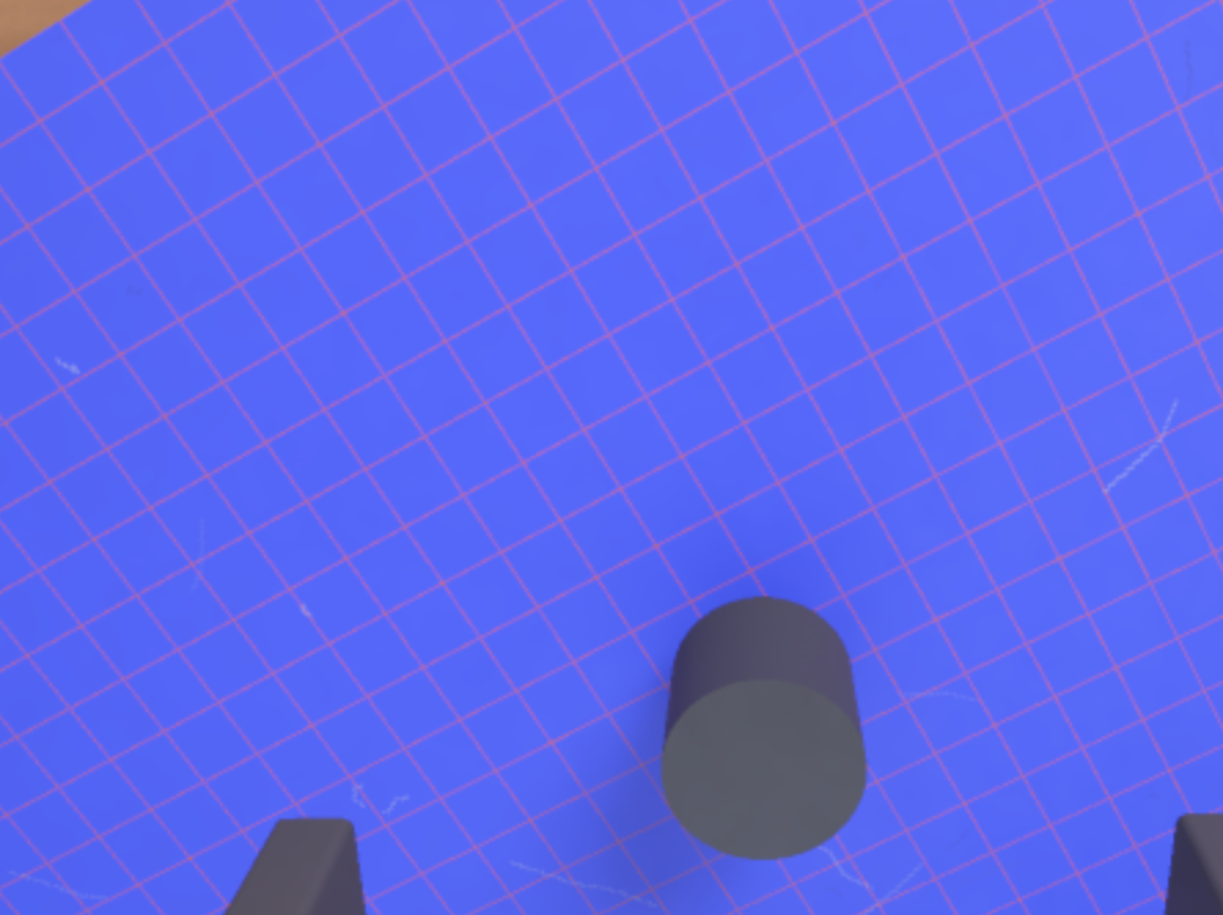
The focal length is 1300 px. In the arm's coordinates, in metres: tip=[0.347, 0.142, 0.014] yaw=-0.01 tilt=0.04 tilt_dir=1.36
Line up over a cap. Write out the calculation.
Cap: pixel (762, 732)
Where the gripper would land: (761, 740)
Gap right in the picture ≈ 0.000 m
Gap up in the picture ≈ 0.001 m
Picture right, in the arm's axes = (cos(yaw), sin(yaw)) = (cos(-0.01), sin(-0.01)) = (1.000, -0.010)
Picture up, in the arm's axes = (-sin(yaw), cos(yaw)) = (0.010, 1.000)
Move = gap right × picture right + gap up × picture up = 0.000 × (1.000, -0.010) + 0.001 × (0.010, 1.000) = (0.000, 0.001) m
New position = tip + move = (0.347, 0.142) + (0.000, 0.001) = (0.347, 0.143) m
Distance to move = √(0.000² + 0.001²) = 0.001 m
Lined up before the move (within 0.02 m)? 0.001 < 0.02, so yes
